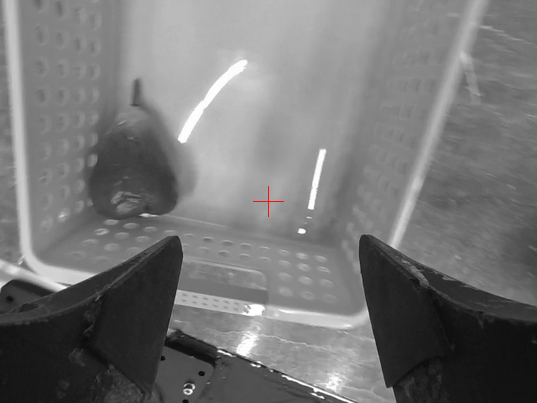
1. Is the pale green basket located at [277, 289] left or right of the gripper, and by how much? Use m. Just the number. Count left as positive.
-0.005
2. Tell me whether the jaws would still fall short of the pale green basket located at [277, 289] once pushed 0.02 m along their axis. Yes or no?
No.
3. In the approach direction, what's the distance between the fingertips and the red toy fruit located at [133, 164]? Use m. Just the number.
0.065
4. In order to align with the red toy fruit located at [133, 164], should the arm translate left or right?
left
